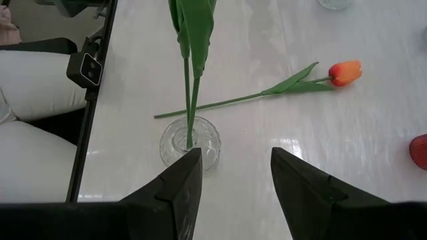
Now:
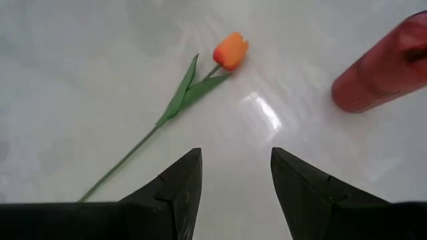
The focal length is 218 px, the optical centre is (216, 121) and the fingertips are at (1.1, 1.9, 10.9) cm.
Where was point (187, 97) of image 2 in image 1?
[294, 86]
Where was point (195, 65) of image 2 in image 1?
[311, 68]
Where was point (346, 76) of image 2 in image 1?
out of view
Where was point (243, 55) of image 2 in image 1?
[354, 79]
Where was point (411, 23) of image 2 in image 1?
out of view
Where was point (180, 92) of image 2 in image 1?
[290, 81]
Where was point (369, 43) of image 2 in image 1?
out of view
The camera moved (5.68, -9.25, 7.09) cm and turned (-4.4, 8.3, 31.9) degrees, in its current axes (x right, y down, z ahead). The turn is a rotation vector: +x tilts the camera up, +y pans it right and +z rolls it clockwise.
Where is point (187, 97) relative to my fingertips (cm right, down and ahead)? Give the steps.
In image 1: (294, 86)
Lens distortion: small
Without the rotation = (294, 86) rotated by (4.4, -8.3, -31.9) degrees = (229, 43)
Parallax in y = 43 - 97 = -54 px
Pixels from centre = 43 - 121 = -78 px
Depth = (focal length * move down - pixels from centre * move ahead) / parallax = (218 * (-9.25) - (-78) * 7.09) / (-54) = (-2016.5 - (-553.02)) / (-54) = -1463.48 / (-54) = 27.1 cm
Right of the camera = (x - centre x) * depth / focal length = (187 - 216) * 27.1 / 218 = -3.6 cm
Down from the camera = (y - centre y) * depth / focal length = (97 - 121) * 27.1 / 218 = -3.0 cm
From the fingertips = (right, down, depth) - fingertips = (-3.6, -3.0, 27.1) - (1.1, 1.9, 10.9) = (-4.7, -4.9, 16.2) cm
Between the fingers? no
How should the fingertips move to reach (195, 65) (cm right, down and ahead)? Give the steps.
In image 1: (311, 68)
Lens distortion: small
Without the rotation = (311, 68) rotated by (4.4, -8.3, -31.9) degrees = (234, 19)
Parallax in y = 19 - 65 = -46 px
Pixels from centre = 19 - 121 = -102 px
Depth = (focal length * move down - pixels from centre * move ahead) / parallax = (218 * (-9.25) - (-102) * 7.09) / (-46) = (-2016.5 - (-723.18)) / (-46) = -1293.32 / (-46) = 28.1 cm
Right of the camera = (x - centre x) * depth / focal length = (195 - 216) * 28.1 / 218 = -2.7 cm
Down from the camera = (y - centre y) * depth / focal length = (65 - 121) * 28.1 / 218 = -7.2 cm
From the fingertips = (right, down, depth) - fingertips = (-2.7, -7.2, 28.1) - (1.1, 1.9, 10.9) = (-3.8, -9.1, 17.2) cm
Between the fingers? no
